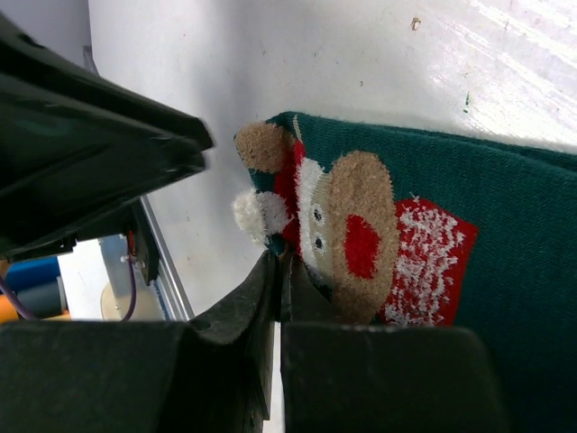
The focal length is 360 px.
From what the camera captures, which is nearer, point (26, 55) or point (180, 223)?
point (26, 55)

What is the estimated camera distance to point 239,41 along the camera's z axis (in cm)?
16.1

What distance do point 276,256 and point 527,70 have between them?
0.093 meters

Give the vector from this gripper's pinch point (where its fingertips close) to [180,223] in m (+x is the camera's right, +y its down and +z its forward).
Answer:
(-0.088, -0.011, 0.139)

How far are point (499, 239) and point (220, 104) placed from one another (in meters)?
0.156

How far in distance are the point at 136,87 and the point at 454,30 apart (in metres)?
0.315

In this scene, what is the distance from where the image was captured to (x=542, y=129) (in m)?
0.071

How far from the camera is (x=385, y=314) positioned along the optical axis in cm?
9.7

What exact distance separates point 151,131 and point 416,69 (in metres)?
0.093

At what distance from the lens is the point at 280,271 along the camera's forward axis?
0.392 ft

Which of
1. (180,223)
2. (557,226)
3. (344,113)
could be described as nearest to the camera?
(557,226)

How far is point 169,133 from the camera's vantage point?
13.4 centimetres

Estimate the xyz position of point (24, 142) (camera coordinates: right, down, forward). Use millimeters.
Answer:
(-96, -25, 124)

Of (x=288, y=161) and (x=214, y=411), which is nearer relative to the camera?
(x=214, y=411)

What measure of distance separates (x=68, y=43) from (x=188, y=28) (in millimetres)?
443

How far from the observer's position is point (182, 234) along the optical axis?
292mm

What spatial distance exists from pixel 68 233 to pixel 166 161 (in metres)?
0.049

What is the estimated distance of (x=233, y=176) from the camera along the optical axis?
7.54 inches

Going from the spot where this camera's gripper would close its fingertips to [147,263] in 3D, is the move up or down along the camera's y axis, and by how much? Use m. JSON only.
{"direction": "down", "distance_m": 0.034}

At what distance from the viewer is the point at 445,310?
0.267 feet

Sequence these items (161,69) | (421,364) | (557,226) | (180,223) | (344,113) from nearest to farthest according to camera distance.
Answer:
(421,364)
(557,226)
(344,113)
(161,69)
(180,223)

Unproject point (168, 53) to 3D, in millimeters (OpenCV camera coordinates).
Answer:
(-87, -110, 240)

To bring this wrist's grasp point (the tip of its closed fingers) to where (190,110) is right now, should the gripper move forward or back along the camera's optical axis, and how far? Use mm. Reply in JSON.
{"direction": "forward", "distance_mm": 75}

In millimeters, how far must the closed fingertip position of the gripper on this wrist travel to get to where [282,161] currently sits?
46

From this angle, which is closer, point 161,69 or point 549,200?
point 549,200

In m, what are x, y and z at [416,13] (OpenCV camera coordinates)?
(0.030, -0.051, 0.088)

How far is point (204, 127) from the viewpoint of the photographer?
0.153 m
